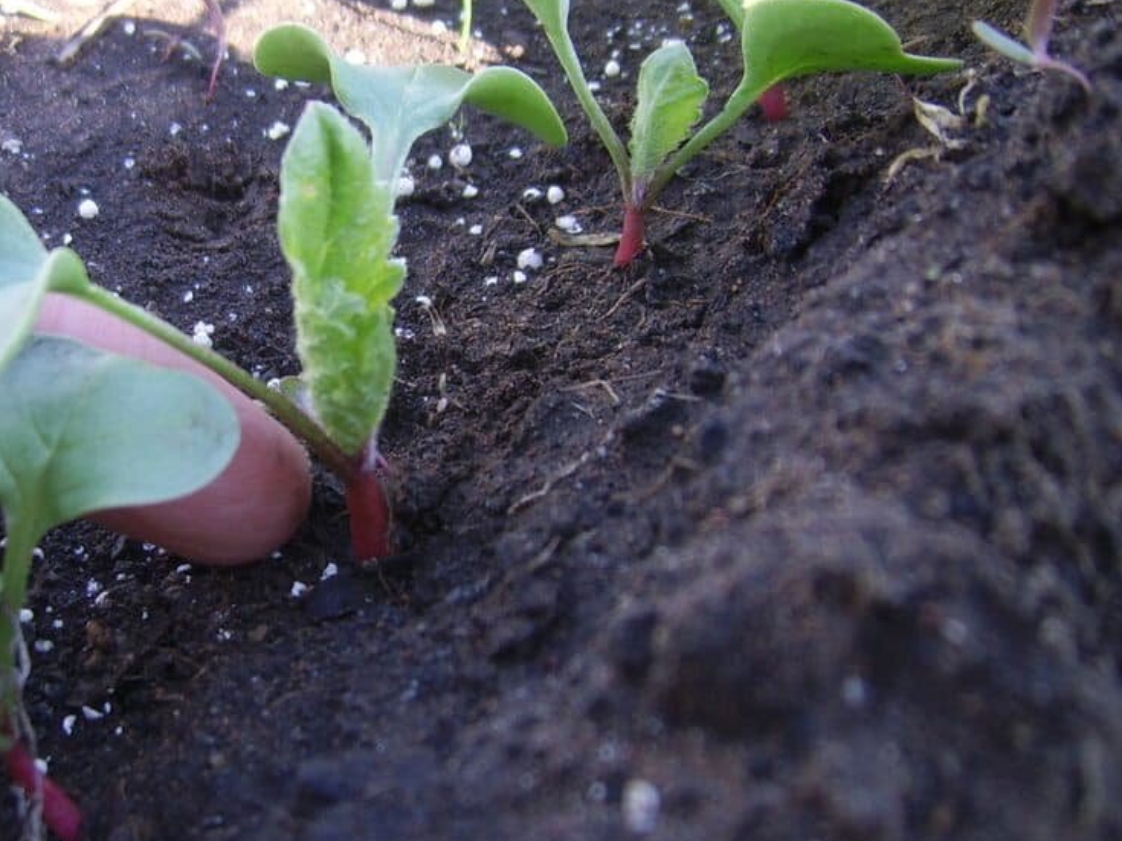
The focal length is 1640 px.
Width of the pale green leaf underside located at (341,272) please. Around 0.009 m
Before I go further, how long is the pale green leaf underside located at (341,272)? Around 0.028 m
What's the distance between the red stem located at (368,509) and the young sprout located at (672,69)? Around 0.051 m
